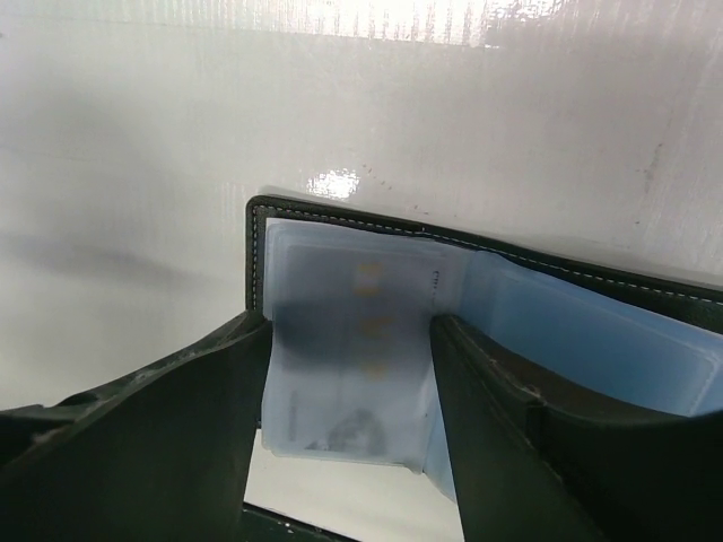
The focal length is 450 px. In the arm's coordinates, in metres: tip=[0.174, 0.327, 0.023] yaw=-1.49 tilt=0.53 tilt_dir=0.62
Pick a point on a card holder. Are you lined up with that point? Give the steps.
Card holder: pixel (351, 351)
Where the gripper would land: (351, 323)
Offset right in the picture ≈ 0.000 m
Offset up in the picture ≈ -0.011 m
Picture right, in the arm's axes = (cos(yaw), sin(yaw)) = (cos(-1.49), sin(-1.49)) = (0.081, -0.997)
Picture up, in the arm's axes = (-sin(yaw), cos(yaw)) = (0.997, 0.081)
Move = offset right · picture right + offset up · picture up = 0.000 · (0.081, -0.997) + (-0.011) · (0.997, 0.081) = (-0.011, -0.001) m
New position = tip + move = (0.174, 0.327) + (-0.011, -0.001) = (0.163, 0.326) m
Distance to move = √((-0.011)² + (-0.001)²) = 0.011 m
Lined up (within 0.02 m)? 0.011 < 0.02, so yes
